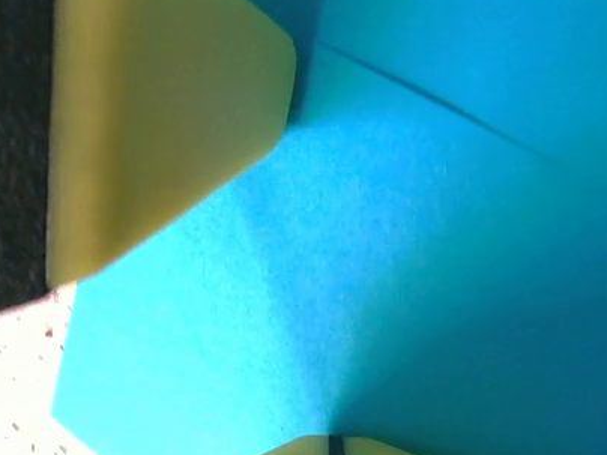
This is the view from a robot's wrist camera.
[request] Tell me how far into the scene the spot at pixel [269, 289] sits, measured from the camera.
A: 1.6 inches
B: 0.4 inches
C: 0.8 inches
D: 3.5 inches
[reply] D: 3.5 inches
[request] Hey, which is nearer the camera, the spot at pixel [99, 340] or the spot at pixel [226, 229]?
A: the spot at pixel [99, 340]
B: the spot at pixel [226, 229]
[reply] B: the spot at pixel [226, 229]
[request] What is the Euclidean distance between the spot at pixel [406, 388] and the spot at pixel [226, 229]?
A: 3.0 inches
B: 1.4 inches
[reply] B: 1.4 inches
[request] Compute the depth of the spot at pixel [413, 179] in camera coordinates.
A: 3.0 inches
B: 8.6 inches
C: 5.1 inches
D: 14.8 inches
[reply] A: 3.0 inches
[request] What is the depth value of the spot at pixel [406, 388]?
A: 2.0 inches
B: 1.2 inches
C: 3.2 inches
D: 5.3 inches
[reply] C: 3.2 inches
